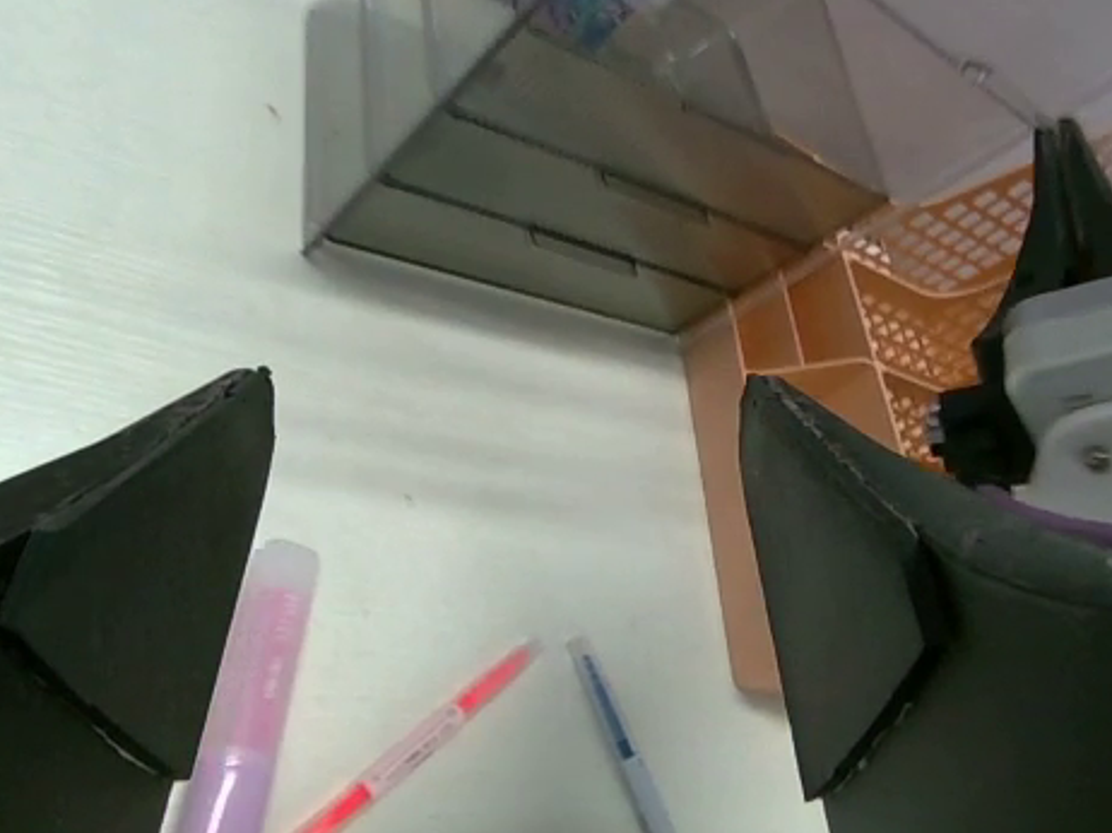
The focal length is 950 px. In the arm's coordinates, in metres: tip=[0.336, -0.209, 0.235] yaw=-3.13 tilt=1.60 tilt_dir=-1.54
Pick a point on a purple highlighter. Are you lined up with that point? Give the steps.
Purple highlighter: at (220, 822)
Spot straight below the gripper: (47, 720)
Offset right in the picture: about 0.054 m
Offset up in the picture: about -0.022 m
Picture right, in the arm's axes = (cos(yaw), sin(yaw)) = (cos(-3.13), sin(-3.13)) = (-1.000, -0.012)
Picture up, in the arm's axes = (-sin(yaw), cos(yaw)) = (0.012, -1.000)
Move = offset right * picture right + offset up * picture up = 0.054 * (-1.000, -0.012) + (-0.022) * (0.012, -1.000) = (-0.054, 0.021) m
Goal = tip + move = (0.336, -0.209) + (-0.054, 0.021) = (0.282, -0.188) m
Length of the move = sqrt((-0.054)^2 + 0.021^2) = 0.058 m
Lined up (within 0.02 m)? 0.058 >= 0.02, so no
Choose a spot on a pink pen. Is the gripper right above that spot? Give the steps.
Pink pen: at (460, 711)
Spot straight below the gripper: (47, 720)
Offset right in the picture: about 0.143 m
Offset up in the picture: about 0.029 m
Picture right, in the arm's axes = (cos(yaw), sin(yaw)) = (cos(-3.13), sin(-3.13)) = (-1.000, -0.012)
Picture up, in the arm's axes = (-sin(yaw), cos(yaw)) = (0.012, -1.000)
Move = offset right * picture right + offset up * picture up = 0.143 * (-1.000, -0.012) + 0.029 * (0.012, -1.000) = (-0.143, -0.031) m
Goal = tip + move = (0.336, -0.209) + (-0.143, -0.031) = (0.193, -0.240) m
Length of the move = sqrt((-0.143)^2 + (-0.031)^2) = 0.146 m
Lined up (within 0.02 m)? 0.146 >= 0.02, so no
